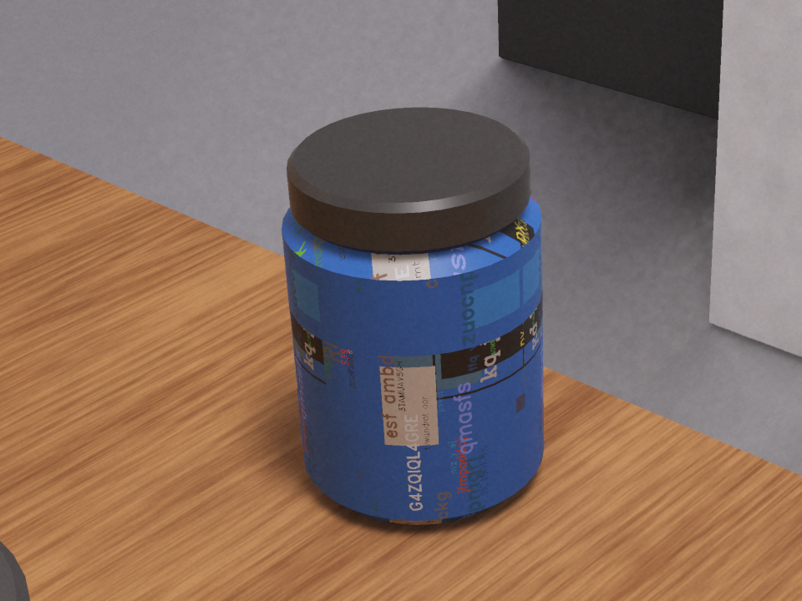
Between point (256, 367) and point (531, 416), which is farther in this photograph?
point (256, 367)

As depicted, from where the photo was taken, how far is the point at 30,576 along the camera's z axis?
0.47m

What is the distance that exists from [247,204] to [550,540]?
75.06 inches

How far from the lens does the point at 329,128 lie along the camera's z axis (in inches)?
18.46

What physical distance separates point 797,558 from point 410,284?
5.18 inches

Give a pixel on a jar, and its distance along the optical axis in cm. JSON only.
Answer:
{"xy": [416, 312], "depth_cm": 43.6}

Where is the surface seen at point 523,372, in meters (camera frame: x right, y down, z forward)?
(0.034, 0.020, 0.462)

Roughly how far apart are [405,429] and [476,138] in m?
0.08

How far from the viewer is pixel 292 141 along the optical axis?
2.53 meters

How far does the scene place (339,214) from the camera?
0.43 m

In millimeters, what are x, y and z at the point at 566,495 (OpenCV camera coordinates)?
(48, 57, 486)

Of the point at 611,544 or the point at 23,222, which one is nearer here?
the point at 611,544

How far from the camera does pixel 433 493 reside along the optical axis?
464 millimetres

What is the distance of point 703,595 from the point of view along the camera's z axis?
444 mm

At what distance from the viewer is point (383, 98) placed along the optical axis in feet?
8.72

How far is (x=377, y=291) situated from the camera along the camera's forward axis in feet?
1.42

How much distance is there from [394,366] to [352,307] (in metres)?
0.02

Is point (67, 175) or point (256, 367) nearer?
point (256, 367)
